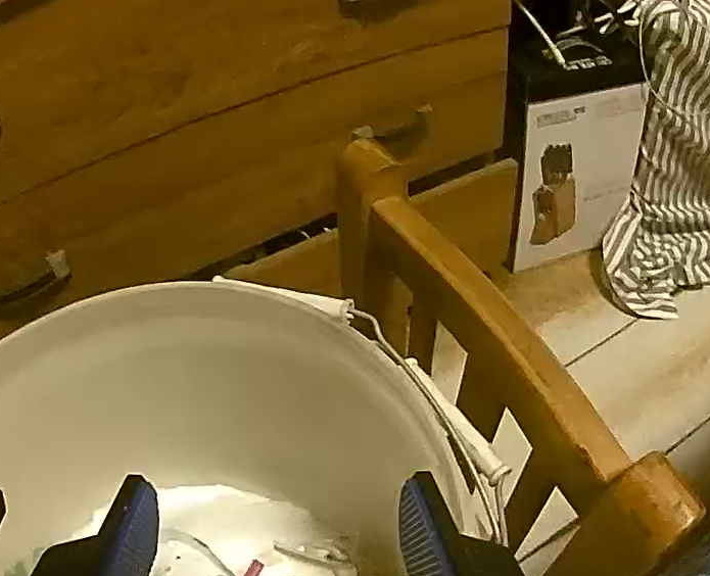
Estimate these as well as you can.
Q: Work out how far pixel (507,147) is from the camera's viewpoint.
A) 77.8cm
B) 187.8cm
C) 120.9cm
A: A
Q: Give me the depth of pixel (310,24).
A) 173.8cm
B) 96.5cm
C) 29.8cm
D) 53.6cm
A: D
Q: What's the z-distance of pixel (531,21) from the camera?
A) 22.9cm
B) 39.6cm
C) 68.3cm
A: C
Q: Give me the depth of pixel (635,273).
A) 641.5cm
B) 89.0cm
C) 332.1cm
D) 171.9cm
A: B
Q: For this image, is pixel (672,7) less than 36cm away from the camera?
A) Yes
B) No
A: B
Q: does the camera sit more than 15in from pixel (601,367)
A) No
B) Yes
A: B
